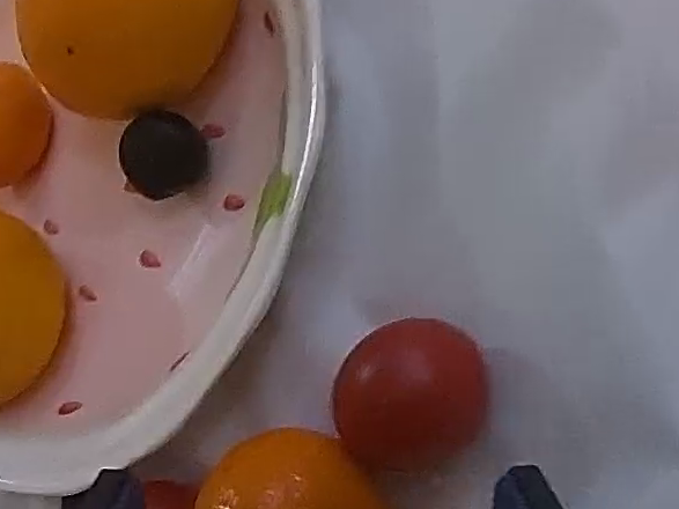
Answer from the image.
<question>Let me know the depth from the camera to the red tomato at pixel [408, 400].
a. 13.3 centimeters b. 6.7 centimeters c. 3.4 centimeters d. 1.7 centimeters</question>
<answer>a</answer>
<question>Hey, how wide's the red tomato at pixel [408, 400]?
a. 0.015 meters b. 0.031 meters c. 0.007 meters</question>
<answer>b</answer>
